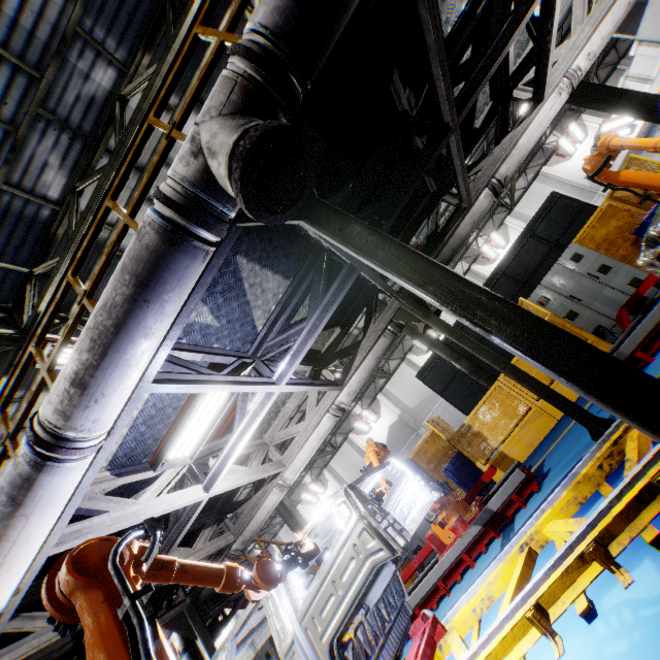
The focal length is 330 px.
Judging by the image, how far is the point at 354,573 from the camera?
2.83 meters

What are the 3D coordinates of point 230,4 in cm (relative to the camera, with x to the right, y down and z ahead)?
(-196, -642, 651)

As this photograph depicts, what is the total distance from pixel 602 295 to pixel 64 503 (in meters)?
11.2

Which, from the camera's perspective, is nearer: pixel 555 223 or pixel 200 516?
pixel 200 516

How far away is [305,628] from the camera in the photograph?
116 inches

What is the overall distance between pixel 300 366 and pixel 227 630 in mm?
36273

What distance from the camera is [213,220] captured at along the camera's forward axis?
2.25 m

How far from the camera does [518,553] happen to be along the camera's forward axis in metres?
3.42

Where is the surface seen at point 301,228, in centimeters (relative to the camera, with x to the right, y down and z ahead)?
(-34, -123, 399)

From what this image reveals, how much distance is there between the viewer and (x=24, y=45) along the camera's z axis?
504 cm

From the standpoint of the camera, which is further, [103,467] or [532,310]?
[532,310]

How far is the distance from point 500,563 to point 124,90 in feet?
29.9

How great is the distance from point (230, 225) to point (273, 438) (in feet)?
17.4

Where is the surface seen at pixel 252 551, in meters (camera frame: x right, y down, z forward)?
(-6.99, 19.86, 29.62)

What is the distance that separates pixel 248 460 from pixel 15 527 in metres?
4.69

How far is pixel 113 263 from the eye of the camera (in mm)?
7727

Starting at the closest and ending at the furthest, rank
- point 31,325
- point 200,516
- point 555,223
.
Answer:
1. point 31,325
2. point 200,516
3. point 555,223

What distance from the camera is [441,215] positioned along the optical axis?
18469 millimetres

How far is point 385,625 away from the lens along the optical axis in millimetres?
3594

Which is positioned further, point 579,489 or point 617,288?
point 617,288

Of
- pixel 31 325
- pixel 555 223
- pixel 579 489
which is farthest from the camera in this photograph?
pixel 555 223

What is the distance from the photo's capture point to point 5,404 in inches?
162

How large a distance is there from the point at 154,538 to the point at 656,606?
9.46 feet
